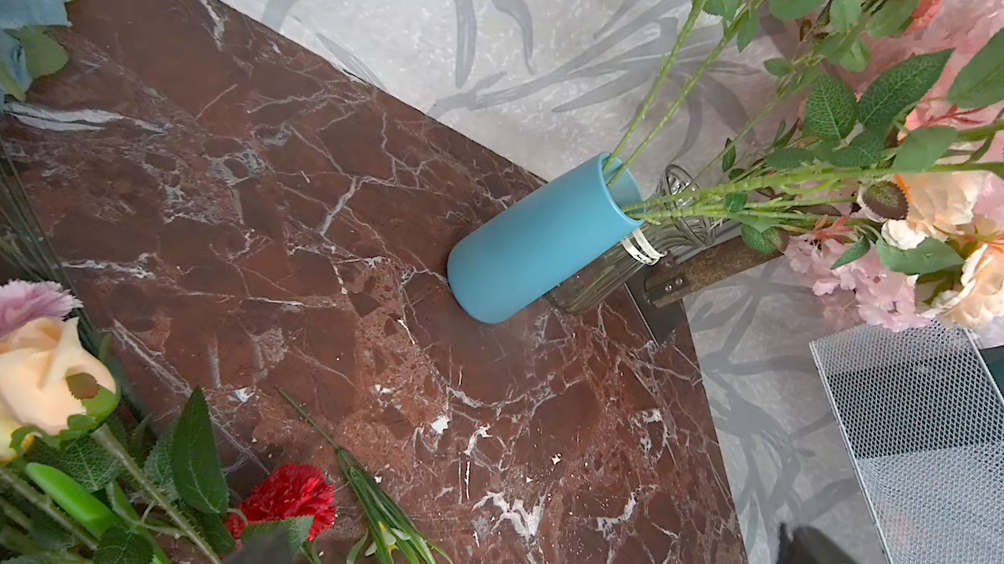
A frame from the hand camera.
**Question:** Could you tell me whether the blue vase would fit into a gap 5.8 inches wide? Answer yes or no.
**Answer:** yes

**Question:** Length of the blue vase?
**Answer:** 8.6 inches

